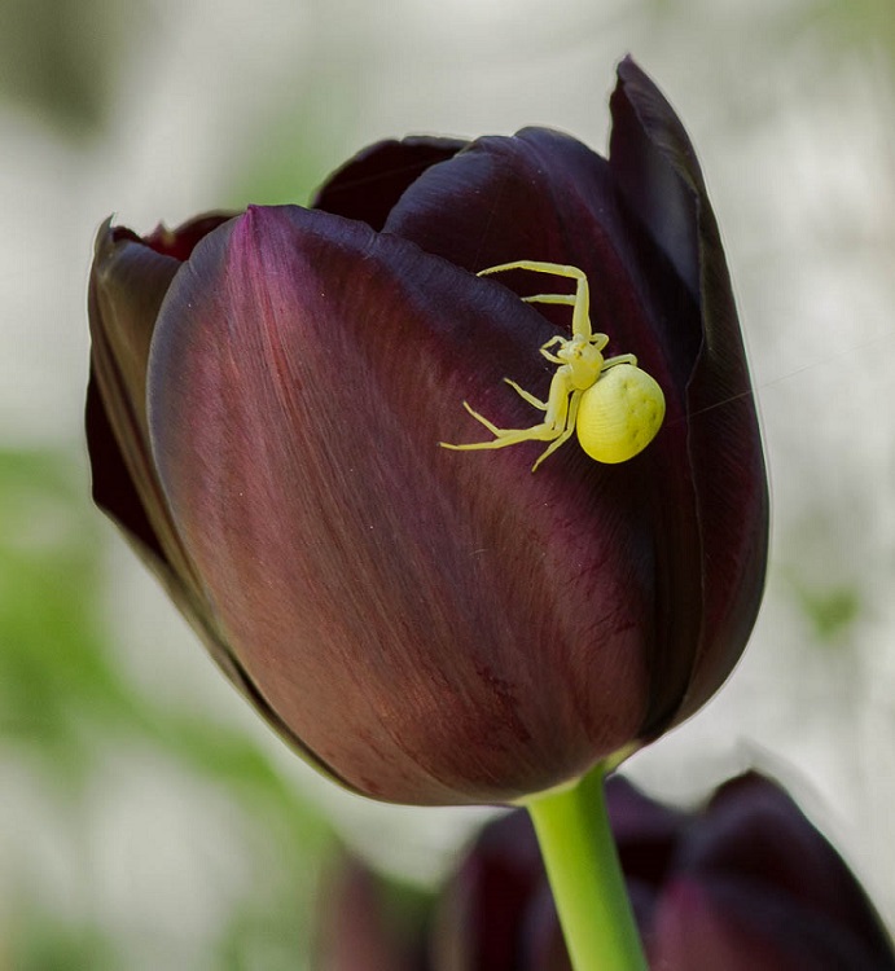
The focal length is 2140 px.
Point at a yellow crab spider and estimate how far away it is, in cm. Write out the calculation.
Position in the image: (582, 387)
Endpoints: (530, 260), (613, 462)
Size in the image = √((613 - 530)² + (462 - 260)²) = 218 px
True size ≈ 1.6 cm
Depth = focal length · true size / size in the image = 2140 · 1.6 / 218 = 15.7 cm
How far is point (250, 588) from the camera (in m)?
0.159
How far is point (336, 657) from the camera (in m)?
0.160
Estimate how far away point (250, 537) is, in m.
0.158
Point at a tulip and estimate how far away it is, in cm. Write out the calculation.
Position in the image: (419, 531)
Endpoints: (211, 220), (688, 712)
Size in the image = √((688 - 211)² + (712 - 220)²) = 685 px
True size ≈ 5.1 cm
Depth = focal length · true size / size in the image = 2140 · 5.1 / 685 = 15.9 cm
